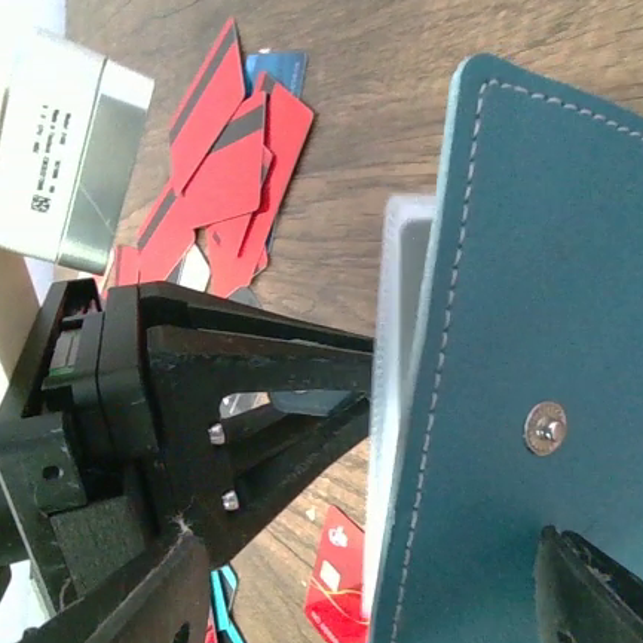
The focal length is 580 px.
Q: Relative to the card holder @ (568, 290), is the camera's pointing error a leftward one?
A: Yes
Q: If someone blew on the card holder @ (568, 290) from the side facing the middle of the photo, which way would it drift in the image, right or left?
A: Right
